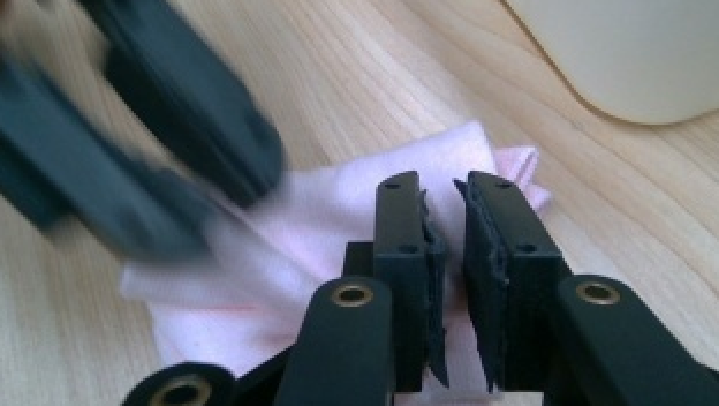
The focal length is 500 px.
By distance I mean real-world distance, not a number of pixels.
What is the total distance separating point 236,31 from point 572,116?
0.394 feet

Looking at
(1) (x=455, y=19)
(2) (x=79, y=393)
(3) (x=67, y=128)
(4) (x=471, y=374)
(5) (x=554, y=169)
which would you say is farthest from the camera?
(1) (x=455, y=19)

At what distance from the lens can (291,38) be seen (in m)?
0.178

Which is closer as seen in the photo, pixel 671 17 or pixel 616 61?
pixel 671 17

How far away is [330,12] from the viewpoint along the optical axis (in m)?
0.184

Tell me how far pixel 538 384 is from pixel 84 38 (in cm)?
18.8

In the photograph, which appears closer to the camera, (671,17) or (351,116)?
(671,17)

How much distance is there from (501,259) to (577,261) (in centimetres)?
6.9

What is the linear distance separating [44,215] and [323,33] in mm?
124

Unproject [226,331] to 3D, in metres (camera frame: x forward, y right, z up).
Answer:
(0.109, -0.027, -0.027)

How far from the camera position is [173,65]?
0.081 meters

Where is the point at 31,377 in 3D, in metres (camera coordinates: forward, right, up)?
(0.124, -0.076, -0.040)

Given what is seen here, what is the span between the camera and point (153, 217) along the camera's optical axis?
0.248 ft

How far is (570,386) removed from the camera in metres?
0.061

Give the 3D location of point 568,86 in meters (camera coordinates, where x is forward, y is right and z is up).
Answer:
(0.159, 0.069, 0.038)

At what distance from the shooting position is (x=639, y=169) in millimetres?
141

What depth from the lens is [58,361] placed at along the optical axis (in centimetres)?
12.6

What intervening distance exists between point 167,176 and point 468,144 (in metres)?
0.063

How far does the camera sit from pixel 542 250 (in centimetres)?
6.7

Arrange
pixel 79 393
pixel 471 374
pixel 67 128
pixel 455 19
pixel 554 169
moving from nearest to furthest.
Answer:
pixel 67 128 < pixel 471 374 < pixel 79 393 < pixel 554 169 < pixel 455 19

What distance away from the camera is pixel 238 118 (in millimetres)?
84

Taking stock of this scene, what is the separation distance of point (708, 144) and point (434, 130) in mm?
84

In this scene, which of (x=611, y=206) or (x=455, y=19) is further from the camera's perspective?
(x=455, y=19)
